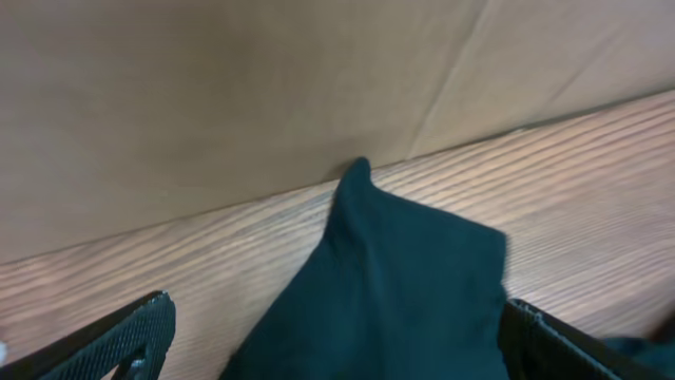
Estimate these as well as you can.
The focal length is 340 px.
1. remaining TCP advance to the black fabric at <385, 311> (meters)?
0.115 m.
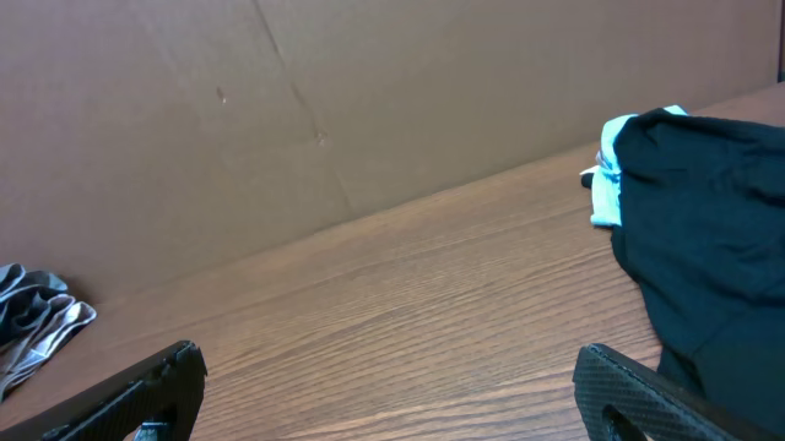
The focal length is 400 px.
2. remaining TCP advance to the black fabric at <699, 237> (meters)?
0.207 m.
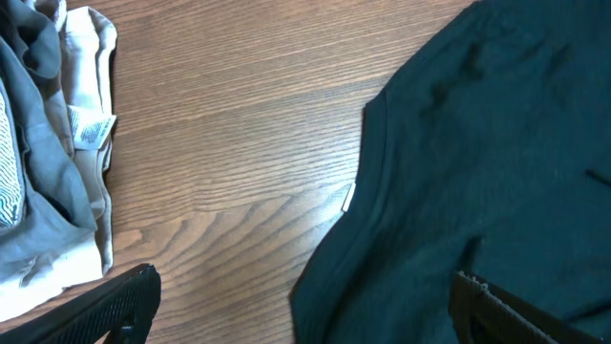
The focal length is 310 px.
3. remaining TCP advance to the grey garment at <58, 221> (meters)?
0.085 m.
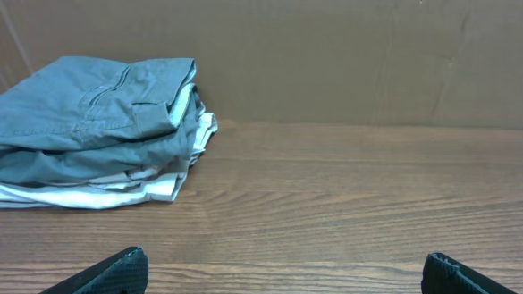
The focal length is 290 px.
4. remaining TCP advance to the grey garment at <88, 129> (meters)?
0.249 m.
